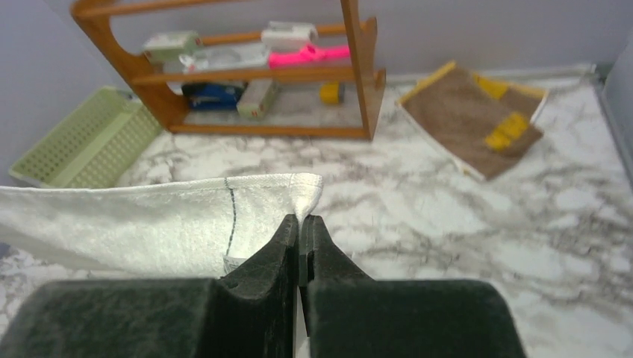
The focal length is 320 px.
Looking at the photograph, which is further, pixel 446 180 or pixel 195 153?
pixel 195 153

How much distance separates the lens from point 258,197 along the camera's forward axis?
0.173 metres

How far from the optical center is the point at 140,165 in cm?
73.7

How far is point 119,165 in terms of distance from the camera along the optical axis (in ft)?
2.359

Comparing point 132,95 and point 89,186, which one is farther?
point 132,95

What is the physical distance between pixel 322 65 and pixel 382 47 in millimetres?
207

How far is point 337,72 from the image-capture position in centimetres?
50.3

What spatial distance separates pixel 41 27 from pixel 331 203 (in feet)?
2.668

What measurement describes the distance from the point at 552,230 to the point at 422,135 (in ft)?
0.829

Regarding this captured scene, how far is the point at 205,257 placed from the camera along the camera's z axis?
0.196 meters

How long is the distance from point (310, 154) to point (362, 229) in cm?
19.4

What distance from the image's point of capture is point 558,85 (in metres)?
0.592

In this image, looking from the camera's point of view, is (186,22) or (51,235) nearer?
(51,235)

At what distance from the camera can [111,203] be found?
21.3cm

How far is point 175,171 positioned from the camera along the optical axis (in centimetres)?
69.4

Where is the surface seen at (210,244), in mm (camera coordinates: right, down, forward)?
(-65, 38, 194)

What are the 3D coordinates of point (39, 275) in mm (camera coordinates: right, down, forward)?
(-532, 179, 608)

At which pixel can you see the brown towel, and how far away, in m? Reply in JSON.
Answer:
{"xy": [477, 119], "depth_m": 0.544}
